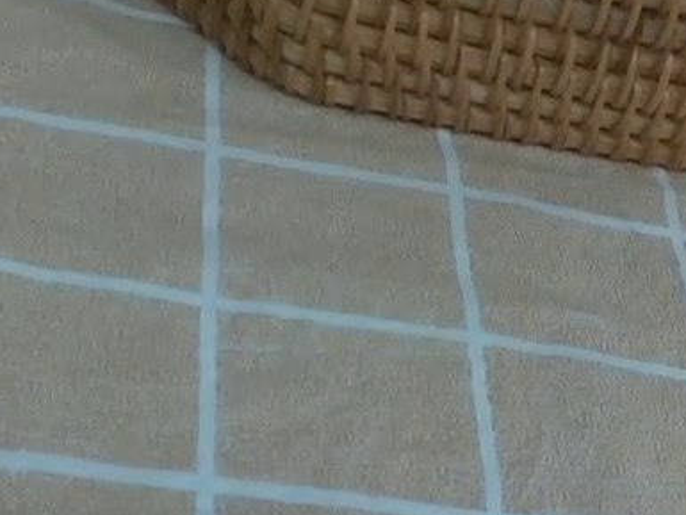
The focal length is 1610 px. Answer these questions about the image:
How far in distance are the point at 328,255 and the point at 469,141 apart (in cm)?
5.1

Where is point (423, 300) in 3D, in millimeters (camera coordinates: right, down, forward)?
(14, 8, 289)

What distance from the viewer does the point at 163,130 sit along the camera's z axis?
0.30 metres

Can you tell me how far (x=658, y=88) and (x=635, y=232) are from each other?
29 millimetres

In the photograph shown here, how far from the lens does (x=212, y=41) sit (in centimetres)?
32.4

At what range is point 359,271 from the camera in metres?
0.29

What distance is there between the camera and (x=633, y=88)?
315 millimetres

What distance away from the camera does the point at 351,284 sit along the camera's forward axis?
0.29 m

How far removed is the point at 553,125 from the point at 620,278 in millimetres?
34

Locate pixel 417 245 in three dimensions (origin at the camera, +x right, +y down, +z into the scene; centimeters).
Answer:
(1.4, -0.2, 30.0)

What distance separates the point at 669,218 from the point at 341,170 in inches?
2.77

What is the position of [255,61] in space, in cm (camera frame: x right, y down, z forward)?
(-1.7, -3.8, 31.7)

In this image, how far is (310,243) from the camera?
0.29 metres

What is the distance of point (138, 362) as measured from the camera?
0.26m

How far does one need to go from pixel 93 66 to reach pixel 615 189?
107mm

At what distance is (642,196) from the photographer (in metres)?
0.33

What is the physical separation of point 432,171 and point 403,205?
13 millimetres

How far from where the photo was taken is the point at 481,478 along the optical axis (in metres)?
0.26
